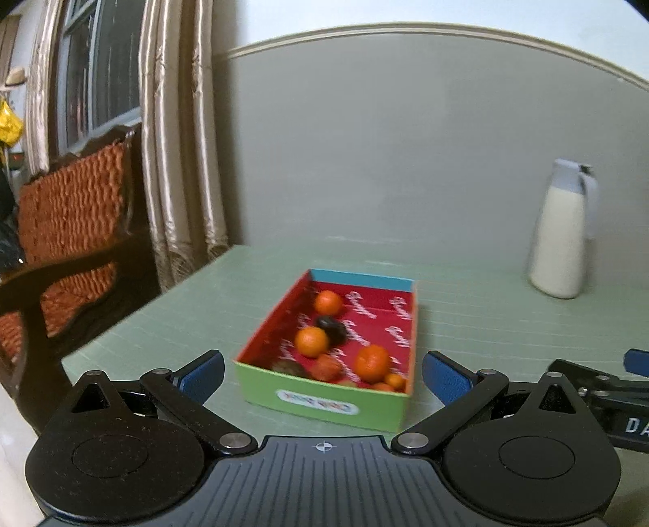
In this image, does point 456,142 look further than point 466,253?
No

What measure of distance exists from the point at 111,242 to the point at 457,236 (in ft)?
2.83

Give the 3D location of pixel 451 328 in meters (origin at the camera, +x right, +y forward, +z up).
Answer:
(0.187, 0.413, -0.071)

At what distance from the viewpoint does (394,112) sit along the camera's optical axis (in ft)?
1.86

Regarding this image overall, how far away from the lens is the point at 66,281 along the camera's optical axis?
904 mm

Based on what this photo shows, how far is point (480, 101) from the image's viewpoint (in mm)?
490

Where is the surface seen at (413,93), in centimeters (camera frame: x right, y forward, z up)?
(19.0, 53.4, 39.4)

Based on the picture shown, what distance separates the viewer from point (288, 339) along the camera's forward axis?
39.6cm

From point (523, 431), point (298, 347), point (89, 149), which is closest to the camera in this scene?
point (523, 431)

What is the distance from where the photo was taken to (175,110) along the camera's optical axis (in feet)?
1.95

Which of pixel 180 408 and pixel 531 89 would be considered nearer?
pixel 180 408

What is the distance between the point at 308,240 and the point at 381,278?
0.35m

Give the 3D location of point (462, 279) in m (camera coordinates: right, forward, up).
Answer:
(0.274, 0.558, 0.002)

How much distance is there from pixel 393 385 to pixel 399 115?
0.54 metres

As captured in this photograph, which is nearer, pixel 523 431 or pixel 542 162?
pixel 523 431

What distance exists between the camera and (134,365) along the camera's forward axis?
334 mm

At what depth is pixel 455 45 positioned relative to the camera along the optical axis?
45.4 centimetres

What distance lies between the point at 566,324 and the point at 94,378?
576mm

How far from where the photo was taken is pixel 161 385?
0.08 m

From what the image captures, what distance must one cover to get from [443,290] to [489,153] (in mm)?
313

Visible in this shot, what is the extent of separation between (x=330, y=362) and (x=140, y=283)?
0.71m

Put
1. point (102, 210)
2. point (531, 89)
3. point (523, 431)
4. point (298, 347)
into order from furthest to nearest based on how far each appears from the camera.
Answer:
point (102, 210) > point (531, 89) > point (298, 347) > point (523, 431)

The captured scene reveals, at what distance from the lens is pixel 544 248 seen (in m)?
0.46
